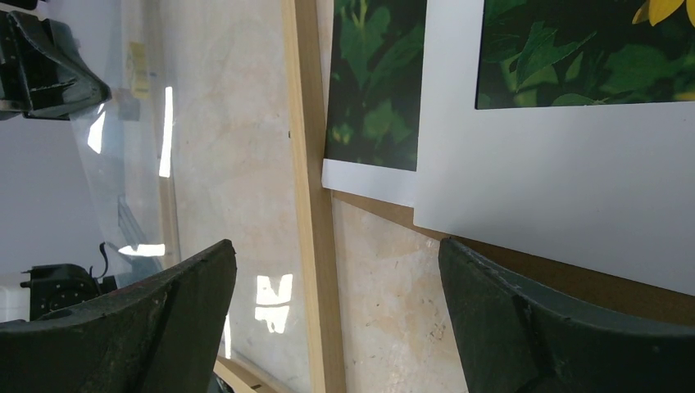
Depth-wise, which is further back, point (481, 59) or point (424, 259)?
point (424, 259)
Estimate how far from the lens point (538, 164) is. [cm]
about 12.0 centimeters
camera to point (159, 202) distance pls
[cm]
about 50.6 centimeters
I'm trying to tell which is farther from the camera, point (388, 284) or point (233, 170).
point (233, 170)
what depth is point (414, 327) at
[cm]
about 16.9 centimeters
What's the 3D distance point (538, 164) to point (481, 59), in cm?
about 4.5 centimeters
